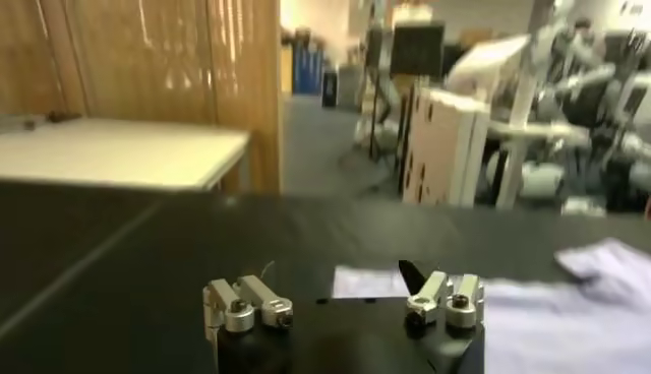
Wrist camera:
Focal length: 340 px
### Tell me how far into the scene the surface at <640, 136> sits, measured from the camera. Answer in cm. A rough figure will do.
167 cm

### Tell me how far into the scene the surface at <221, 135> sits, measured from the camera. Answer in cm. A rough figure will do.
109 cm

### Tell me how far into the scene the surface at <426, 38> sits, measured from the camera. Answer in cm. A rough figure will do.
201 cm

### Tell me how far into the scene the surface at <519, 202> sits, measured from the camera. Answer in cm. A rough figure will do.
264 cm

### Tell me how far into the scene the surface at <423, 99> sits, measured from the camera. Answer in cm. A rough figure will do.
170 cm

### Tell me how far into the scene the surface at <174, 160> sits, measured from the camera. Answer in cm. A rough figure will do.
85 cm

